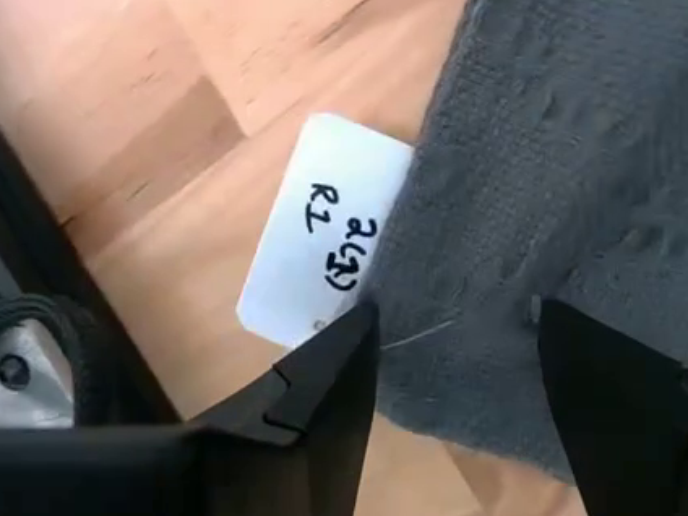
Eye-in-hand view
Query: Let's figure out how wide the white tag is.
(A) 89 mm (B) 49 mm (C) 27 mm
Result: C
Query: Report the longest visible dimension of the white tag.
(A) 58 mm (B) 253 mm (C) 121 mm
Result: A
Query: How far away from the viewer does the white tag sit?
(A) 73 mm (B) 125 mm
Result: B
